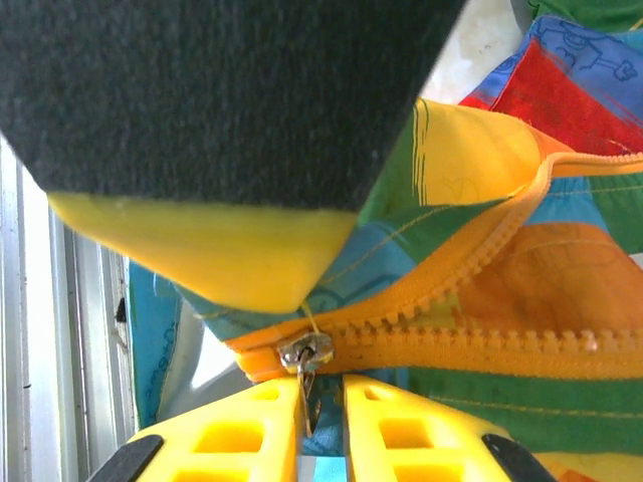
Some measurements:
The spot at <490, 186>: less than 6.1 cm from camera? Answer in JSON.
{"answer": false}
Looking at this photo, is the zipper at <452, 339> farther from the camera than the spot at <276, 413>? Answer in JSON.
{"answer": true}
